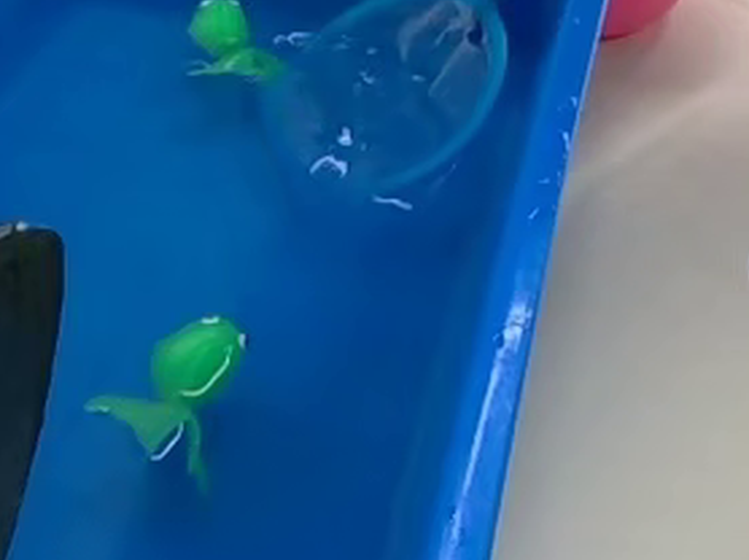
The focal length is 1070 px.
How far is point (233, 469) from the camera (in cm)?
21.6
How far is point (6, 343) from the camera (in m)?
0.084
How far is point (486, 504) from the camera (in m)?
0.149
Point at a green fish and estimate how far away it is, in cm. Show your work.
Location: (198, 364)
Edges: (145, 449), (238, 330)
Size in the image = sqrt((238 - 145)^2 + (449 - 330)^2) = 151 px
Real size ≈ 3.2 cm
Distance from the camera = focal length * real size / size in the image = 1070 * 3.2 / 151 = 22.7 cm
